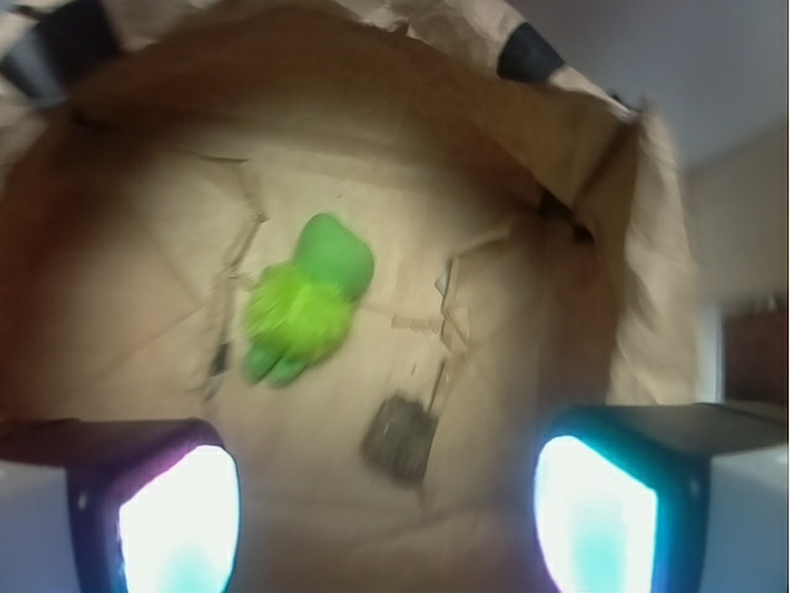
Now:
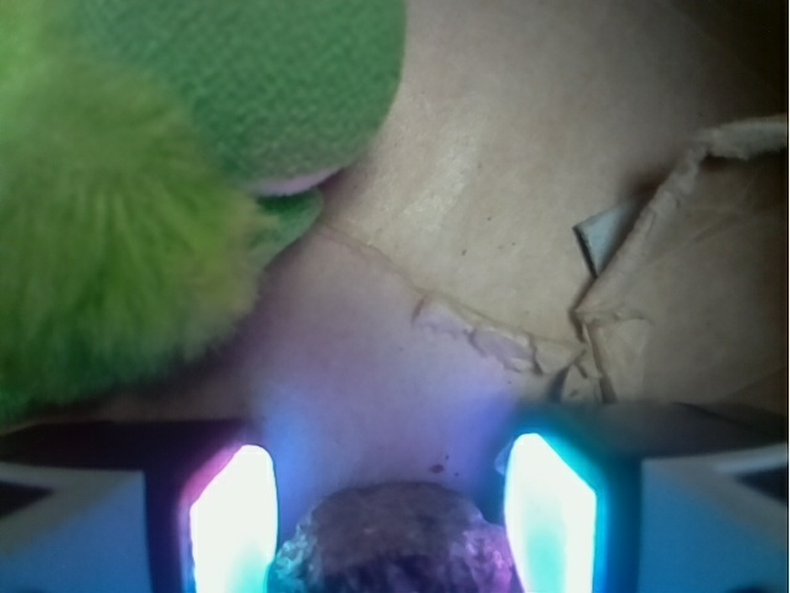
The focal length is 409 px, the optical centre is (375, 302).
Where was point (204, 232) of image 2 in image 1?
[341, 313]
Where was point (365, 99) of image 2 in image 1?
[364, 278]
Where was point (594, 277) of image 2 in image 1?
[445, 297]
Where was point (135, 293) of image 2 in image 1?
[332, 327]
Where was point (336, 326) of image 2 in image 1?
[369, 332]
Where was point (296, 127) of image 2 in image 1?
[353, 288]
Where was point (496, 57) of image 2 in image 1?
[394, 242]
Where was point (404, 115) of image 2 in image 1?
[372, 267]
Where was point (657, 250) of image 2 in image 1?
[463, 283]
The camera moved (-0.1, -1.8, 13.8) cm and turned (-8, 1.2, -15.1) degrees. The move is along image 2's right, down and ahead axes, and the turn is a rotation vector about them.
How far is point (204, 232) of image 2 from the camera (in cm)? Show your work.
In image 1: (341, 313)
Lens distortion: small
Corrected for the turn = (341, 313) rotated by (8, -1.2, 15.1) degrees = (338, 246)
Parallax in x = 338 - 204 = 134 px
Pixels from centre = 338 - 375 = -37 px
Depth = (focal length × move right - pixels from centre × move ahead) / parallax = (409 × (-0.1) - (-37) × 13.8) / 134 = (-40.9 - (-510.6)) / 134 = 469.7 / 134 = 3.5 cm
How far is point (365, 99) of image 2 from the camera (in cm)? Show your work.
In image 1: (364, 278)
Lens distortion: small
Corrected for the turn = (364, 278) rotated by (8, -1.2, 15.1) degrees = (370, 217)
Parallax in y = 217 - 99 = 118 px
Pixels from centre = 217 - 302 = -85 px
Depth = (focal length × move down - pixels from centre × move ahead) / parallax = (409 × (-1.8) - (-85) × 13.8) / 118 = (-736.2 - (-1173)) / 118 = 436.8 / 118 = 3.7 cm
